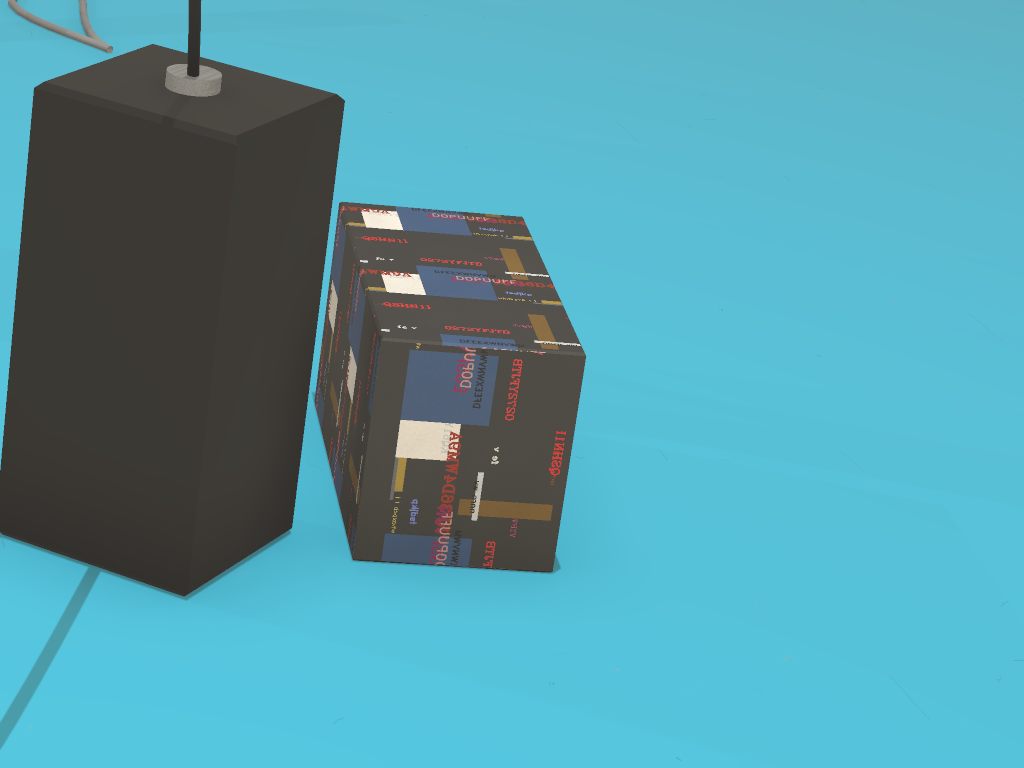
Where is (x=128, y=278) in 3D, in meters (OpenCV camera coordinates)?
(-0.115, -0.032, 0.980)

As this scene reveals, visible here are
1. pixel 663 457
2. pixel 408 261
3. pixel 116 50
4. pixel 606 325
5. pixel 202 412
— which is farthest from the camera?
pixel 116 50

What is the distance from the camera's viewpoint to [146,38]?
5.162ft

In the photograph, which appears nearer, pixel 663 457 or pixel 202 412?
pixel 202 412

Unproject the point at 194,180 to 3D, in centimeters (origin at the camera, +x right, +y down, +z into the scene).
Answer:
(-9.3, -6.0, 96.0)

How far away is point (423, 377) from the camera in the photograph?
1026 mm

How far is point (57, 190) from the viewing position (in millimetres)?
982

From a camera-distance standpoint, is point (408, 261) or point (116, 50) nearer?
point (408, 261)

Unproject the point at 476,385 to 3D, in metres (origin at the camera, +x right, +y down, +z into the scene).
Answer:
(-0.011, 0.000, 1.030)

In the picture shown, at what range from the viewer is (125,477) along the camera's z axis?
3.282 ft

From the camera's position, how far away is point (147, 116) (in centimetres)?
96.2

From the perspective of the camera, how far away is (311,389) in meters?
1.180

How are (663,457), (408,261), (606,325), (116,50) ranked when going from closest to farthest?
(408,261), (663,457), (606,325), (116,50)

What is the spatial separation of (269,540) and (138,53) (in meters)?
0.160

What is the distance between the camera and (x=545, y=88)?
1.588 m

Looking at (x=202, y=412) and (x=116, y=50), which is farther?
(x=116, y=50)

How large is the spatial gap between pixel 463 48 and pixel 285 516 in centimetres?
62.1

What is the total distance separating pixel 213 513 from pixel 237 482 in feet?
0.048

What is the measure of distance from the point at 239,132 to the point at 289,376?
0.100 m

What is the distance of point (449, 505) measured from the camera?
41.11 inches

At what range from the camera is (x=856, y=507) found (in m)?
1.147

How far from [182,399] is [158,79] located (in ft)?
0.321

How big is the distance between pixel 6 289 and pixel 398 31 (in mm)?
459
